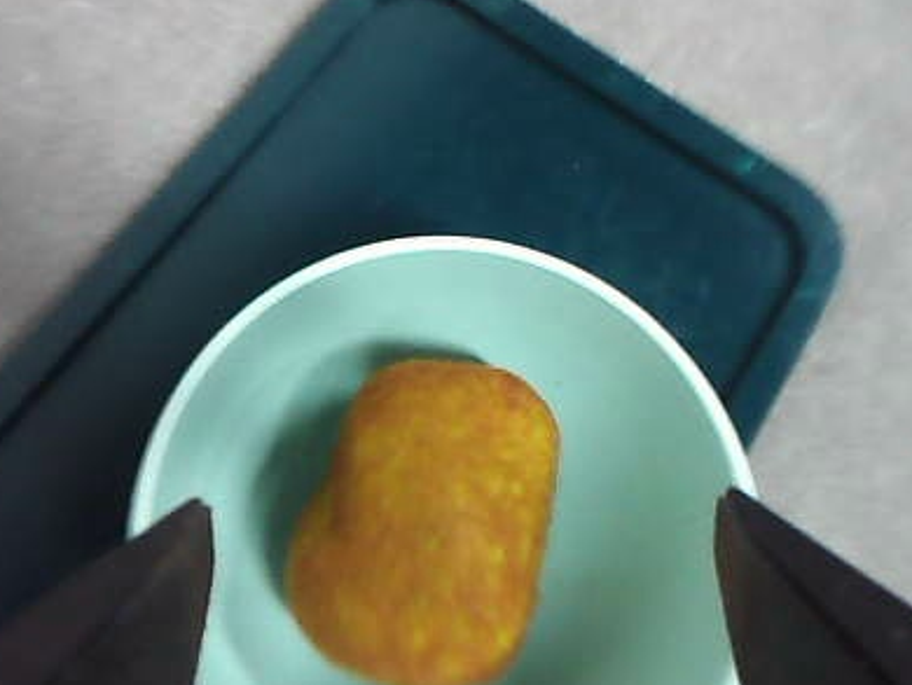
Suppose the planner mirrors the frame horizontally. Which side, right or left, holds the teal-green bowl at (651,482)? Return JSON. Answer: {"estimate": "left"}
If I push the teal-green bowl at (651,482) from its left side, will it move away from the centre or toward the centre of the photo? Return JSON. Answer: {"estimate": "away from the centre"}
